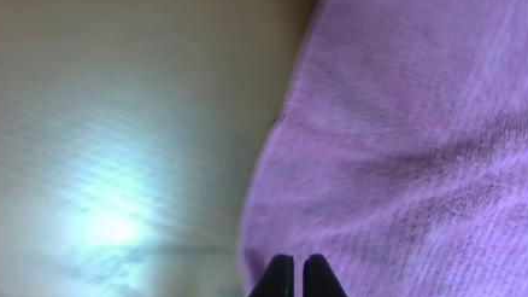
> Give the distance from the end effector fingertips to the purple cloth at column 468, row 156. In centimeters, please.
21.9 centimeters, roughly.
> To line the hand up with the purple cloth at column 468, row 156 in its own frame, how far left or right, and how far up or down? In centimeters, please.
It's 12.2 centimeters right and 6.3 centimeters down.
